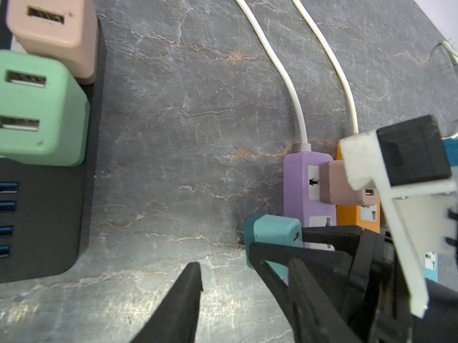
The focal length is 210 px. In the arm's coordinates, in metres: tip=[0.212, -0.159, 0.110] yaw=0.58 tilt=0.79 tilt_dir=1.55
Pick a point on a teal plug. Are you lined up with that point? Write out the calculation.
Teal plug: pixel (277, 230)
Where the gripper would land, going straight down: (182, 236)
Error right in the image ≈ 0.061 m
Error up in the image ≈ 0.007 m
Image right, in the arm's axes = (cos(yaw), sin(yaw)) = (cos(0.58), sin(0.58)) = (0.836, 0.548)
Image up, in the arm's axes = (-sin(yaw), cos(yaw)) = (-0.548, 0.836)
Move = error right * image right + error up * image up = 0.061 * (0.836, 0.548) + 0.007 * (-0.548, 0.836) = (0.047, 0.039) m
New position = tip + move = (0.212, -0.159) + (0.047, 0.039) = (0.259, -0.120) m
Length of the move = sqrt(0.047^2 + 0.039^2) = 0.061 m
Lined up (within 0.02 m)? 0.061 >= 0.02, so no
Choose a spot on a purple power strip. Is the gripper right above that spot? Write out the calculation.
Purple power strip: pixel (305, 208)
Where the gripper would land, going straight down: (182, 236)
Error right in the image ≈ 0.115 m
Error up in the image ≈ 0.019 m
Image right, in the arm's axes = (cos(yaw), sin(yaw)) = (cos(0.58), sin(0.58)) = (0.836, 0.548)
Image up, in the arm's axes = (-sin(yaw), cos(yaw)) = (-0.548, 0.836)
Move = error right * image right + error up * image up = 0.115 * (0.836, 0.548) + 0.019 * (-0.548, 0.836) = (0.086, 0.079) m
New position = tip + move = (0.212, -0.159) + (0.086, 0.079) = (0.298, -0.080) m
Length of the move = sqrt(0.086^2 + 0.079^2) = 0.117 m
Lined up (within 0.02 m)? 0.117 >= 0.02, so no
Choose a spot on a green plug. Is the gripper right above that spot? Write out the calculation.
Green plug: pixel (32, 119)
Where the gripper would land, going straight down: (182, 236)
Error right in the image ≈ -0.084 m
Error up in the image ≈ 0.063 m
Image right, in the arm's axes = (cos(yaw), sin(yaw)) = (cos(0.58), sin(0.58)) = (0.836, 0.548)
Image up, in the arm's axes = (-sin(yaw), cos(yaw)) = (-0.548, 0.836)
Move = error right * image right + error up * image up = -0.084 * (0.836, 0.548) + 0.063 * (-0.548, 0.836) = (-0.105, 0.007) m
New position = tip + move = (0.212, -0.159) + (-0.105, 0.007) = (0.107, -0.152) m
Length of the move = sqrt((-0.105)^2 + 0.007^2) = 0.105 m
Lined up (within 0.02 m)? 0.105 >= 0.02, so no
